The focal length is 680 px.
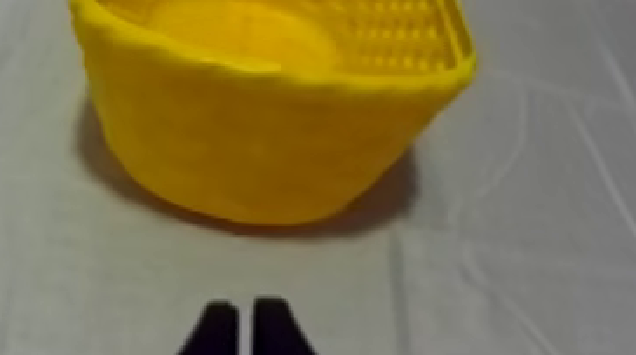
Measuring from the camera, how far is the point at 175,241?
0.313 meters

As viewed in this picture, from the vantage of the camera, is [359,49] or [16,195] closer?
[16,195]

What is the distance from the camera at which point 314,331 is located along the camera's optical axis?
0.303 metres

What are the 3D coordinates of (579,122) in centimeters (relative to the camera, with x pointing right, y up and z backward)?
(19.6, 4.2, -48.0)

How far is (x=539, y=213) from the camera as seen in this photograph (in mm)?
398

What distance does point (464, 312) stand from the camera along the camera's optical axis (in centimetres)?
33.1

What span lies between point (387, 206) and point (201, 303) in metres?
0.123

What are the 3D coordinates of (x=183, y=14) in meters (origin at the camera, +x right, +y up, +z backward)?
(-0.086, 0.106, -0.423)

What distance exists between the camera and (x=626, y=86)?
54.2cm

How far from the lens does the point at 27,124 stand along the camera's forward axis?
1.100 ft

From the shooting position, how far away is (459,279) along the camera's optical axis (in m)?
0.345

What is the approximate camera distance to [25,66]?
365mm

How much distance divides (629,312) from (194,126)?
0.889 ft

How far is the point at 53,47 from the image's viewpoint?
38.2 centimetres

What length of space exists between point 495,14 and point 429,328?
0.329m

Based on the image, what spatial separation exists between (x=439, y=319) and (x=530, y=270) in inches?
2.87

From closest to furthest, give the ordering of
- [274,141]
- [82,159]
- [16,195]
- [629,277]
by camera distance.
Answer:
[274,141], [16,195], [82,159], [629,277]

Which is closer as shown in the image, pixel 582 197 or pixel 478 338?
pixel 478 338

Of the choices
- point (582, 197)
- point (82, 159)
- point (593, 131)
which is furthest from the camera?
point (593, 131)

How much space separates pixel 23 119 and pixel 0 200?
5.8 centimetres

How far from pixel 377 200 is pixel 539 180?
0.123 meters

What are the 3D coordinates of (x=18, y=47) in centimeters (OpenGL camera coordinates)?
(-17.8, 7.9, -37.3)

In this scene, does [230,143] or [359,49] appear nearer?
[230,143]
